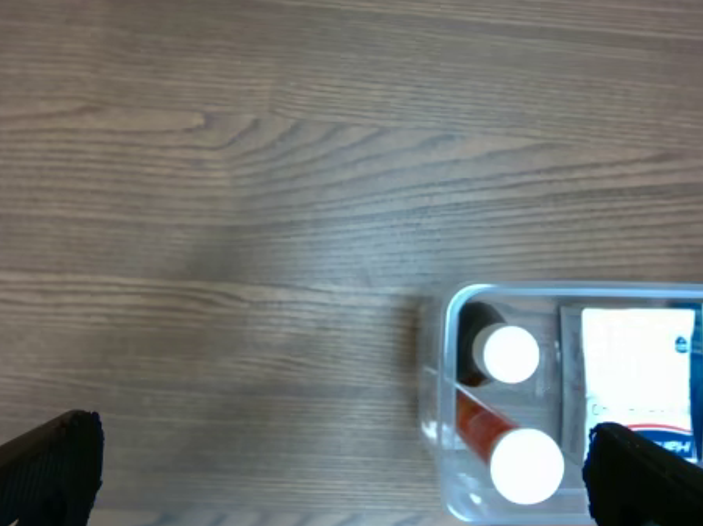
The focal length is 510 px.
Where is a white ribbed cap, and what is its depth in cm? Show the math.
Location: (525, 459)
Endpoints: (526, 428), (526, 503)
Size in pixels = 503 - 428 = 75 px
Physical size ≈ 3.4 cm
Depth = focal length * physical size / size in pixels = 510 * 3.4 / 75 = 23.1 cm
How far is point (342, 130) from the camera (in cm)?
37.7
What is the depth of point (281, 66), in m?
0.376
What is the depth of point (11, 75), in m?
0.358
